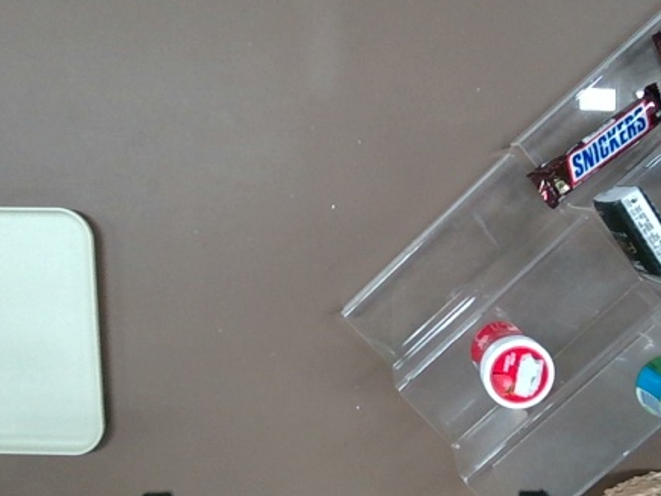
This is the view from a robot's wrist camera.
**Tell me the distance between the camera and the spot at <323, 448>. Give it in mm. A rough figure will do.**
Approximately 622 millimetres.

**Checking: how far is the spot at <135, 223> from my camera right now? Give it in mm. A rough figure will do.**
Around 628 millimetres.

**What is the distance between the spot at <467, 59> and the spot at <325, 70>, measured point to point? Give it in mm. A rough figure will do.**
My estimate is 136 millimetres.

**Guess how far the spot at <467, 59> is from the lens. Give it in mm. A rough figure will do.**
About 576 millimetres from the camera.

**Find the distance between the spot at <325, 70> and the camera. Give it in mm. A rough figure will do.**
Roughly 592 millimetres.

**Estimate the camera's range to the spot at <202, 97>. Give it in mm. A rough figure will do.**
Its depth is about 609 millimetres.

